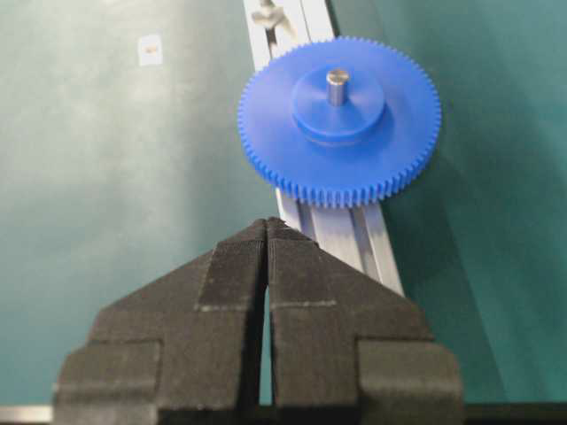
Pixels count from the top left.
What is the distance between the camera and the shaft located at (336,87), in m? 0.31 m.
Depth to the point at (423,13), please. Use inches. 17 in.
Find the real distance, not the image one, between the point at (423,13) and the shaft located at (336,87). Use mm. 179 mm.
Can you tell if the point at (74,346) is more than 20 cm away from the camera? Yep.
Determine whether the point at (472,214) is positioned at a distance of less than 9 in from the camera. Nope.
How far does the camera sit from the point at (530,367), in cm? 31 cm.
